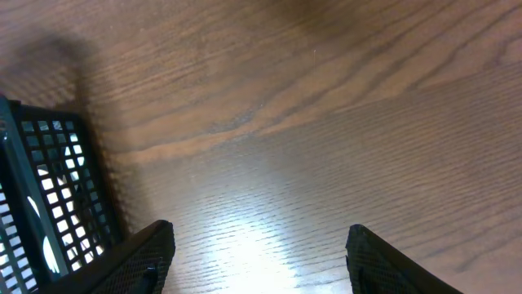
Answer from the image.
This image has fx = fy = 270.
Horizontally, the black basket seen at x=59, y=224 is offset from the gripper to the left.
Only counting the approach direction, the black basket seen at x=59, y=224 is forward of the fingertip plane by 9.8 centimeters.
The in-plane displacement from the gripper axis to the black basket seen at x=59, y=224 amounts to 16.6 centimeters left and 7.8 centimeters down.
